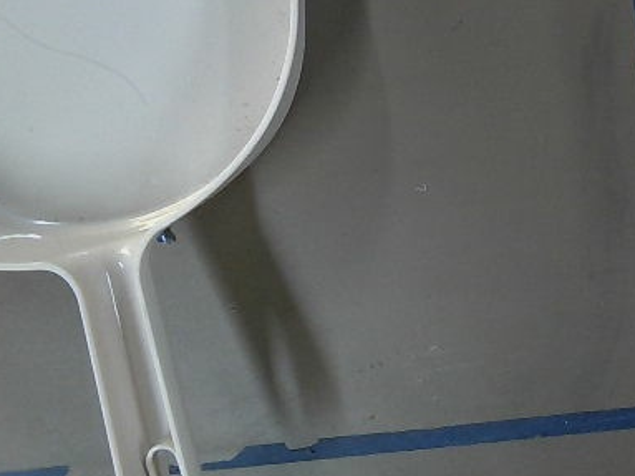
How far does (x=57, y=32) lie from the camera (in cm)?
38.0

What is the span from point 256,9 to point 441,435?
0.715ft

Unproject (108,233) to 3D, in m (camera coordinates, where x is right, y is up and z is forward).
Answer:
(-0.093, 0.002, 0.355)

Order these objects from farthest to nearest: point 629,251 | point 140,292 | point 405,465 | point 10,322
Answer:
1. point 10,322
2. point 405,465
3. point 629,251
4. point 140,292

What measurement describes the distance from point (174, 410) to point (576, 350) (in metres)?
0.181

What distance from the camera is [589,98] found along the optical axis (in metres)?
0.342

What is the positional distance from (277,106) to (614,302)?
176 mm

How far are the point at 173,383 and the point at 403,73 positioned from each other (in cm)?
17.1

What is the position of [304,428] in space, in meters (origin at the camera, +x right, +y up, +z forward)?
(-0.006, -0.092, 0.373)

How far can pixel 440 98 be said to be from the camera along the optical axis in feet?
1.158

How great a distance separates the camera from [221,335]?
378 mm

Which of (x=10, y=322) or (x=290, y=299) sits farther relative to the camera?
(x=10, y=322)

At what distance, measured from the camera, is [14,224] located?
386 millimetres

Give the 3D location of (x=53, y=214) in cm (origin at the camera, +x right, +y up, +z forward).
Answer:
(-12.7, 1.1, 38.5)

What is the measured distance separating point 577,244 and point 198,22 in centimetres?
20.4

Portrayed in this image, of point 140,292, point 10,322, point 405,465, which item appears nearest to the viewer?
point 140,292

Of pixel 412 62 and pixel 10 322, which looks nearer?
pixel 412 62

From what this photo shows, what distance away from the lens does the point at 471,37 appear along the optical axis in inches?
13.73

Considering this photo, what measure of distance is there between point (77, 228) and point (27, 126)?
0.057m

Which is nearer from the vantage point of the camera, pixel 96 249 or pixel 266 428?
pixel 96 249

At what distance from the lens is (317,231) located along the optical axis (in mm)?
367

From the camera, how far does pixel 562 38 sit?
342 millimetres

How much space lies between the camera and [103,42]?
377 mm
